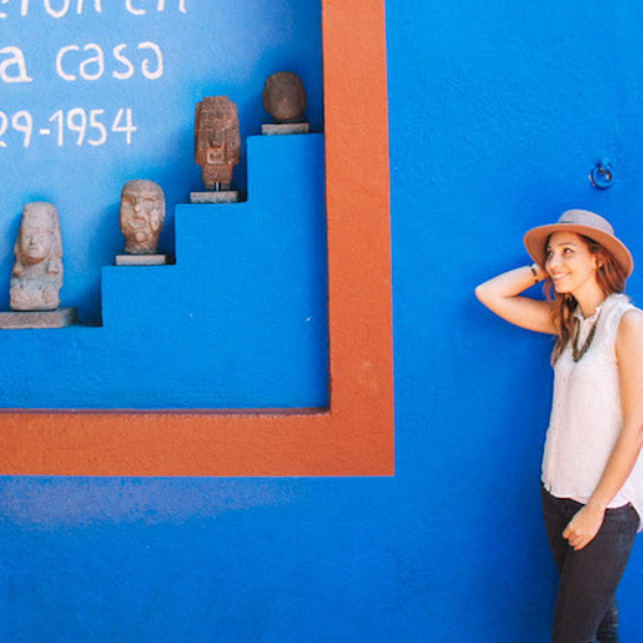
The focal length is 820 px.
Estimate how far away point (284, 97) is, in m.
3.061
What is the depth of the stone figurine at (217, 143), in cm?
303.9
